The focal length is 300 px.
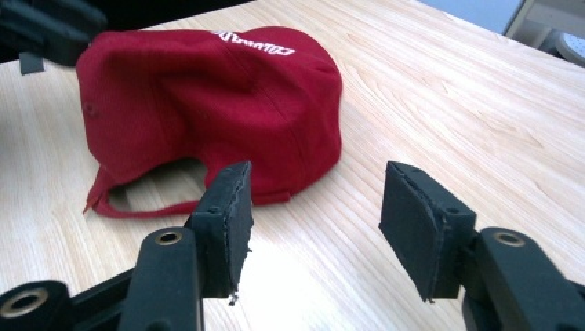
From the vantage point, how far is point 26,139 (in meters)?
0.248

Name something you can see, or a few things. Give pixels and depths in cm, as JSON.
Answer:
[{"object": "cap", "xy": [207, 88], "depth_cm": 18.7}]

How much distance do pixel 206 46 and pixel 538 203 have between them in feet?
0.859

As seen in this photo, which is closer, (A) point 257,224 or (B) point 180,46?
(B) point 180,46

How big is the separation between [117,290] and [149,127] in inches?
5.86

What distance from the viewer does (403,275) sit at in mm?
185

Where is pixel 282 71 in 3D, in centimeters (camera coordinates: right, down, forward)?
(-0.6, -5.8, 18.2)

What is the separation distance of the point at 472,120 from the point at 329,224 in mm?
189

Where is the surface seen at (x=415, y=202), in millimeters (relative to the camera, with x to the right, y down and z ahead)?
(35, 10, 83)

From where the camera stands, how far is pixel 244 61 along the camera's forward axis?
18.0 cm

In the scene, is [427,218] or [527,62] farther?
[527,62]

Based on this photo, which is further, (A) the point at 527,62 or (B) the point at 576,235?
(A) the point at 527,62

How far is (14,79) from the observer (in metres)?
0.303

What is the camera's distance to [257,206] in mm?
214

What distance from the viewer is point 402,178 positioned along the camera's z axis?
92 millimetres

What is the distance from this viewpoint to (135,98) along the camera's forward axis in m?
0.183

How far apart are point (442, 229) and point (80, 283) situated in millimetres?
196

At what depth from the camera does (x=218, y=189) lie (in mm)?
85
